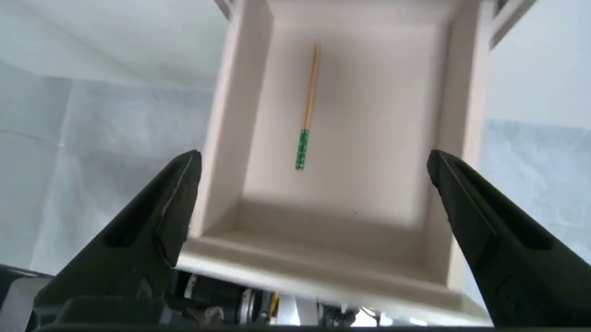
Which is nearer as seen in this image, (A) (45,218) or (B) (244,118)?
(B) (244,118)

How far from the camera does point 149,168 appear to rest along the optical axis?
0.999 metres

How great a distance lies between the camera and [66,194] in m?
1.063

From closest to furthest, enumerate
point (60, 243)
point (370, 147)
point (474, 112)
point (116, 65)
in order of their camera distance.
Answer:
point (474, 112) → point (370, 147) → point (116, 65) → point (60, 243)

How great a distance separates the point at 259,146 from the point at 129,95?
71.7 centimetres

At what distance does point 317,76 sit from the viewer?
57.5 centimetres

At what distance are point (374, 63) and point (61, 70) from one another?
866 mm

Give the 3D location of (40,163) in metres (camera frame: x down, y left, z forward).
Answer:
(-0.004, 0.886, 1.049)

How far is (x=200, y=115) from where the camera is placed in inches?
38.72

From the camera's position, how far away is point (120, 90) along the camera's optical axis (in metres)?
1.046

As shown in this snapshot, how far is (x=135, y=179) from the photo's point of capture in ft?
3.305

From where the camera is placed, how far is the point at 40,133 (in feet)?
3.384

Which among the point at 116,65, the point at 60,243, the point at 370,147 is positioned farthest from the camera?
the point at 60,243

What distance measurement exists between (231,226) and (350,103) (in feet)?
1.012

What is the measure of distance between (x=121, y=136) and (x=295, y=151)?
0.759 m

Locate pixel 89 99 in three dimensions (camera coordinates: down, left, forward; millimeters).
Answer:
(-234, 726, 1066)

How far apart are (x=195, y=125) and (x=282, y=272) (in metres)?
0.736

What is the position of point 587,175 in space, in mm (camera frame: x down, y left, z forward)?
(29, -787, 804)

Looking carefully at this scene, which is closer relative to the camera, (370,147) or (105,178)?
(370,147)

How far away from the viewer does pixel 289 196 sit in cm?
54.9

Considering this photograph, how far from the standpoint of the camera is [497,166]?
0.836 metres

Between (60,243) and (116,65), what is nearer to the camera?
(116,65)

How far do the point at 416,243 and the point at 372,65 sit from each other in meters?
0.325
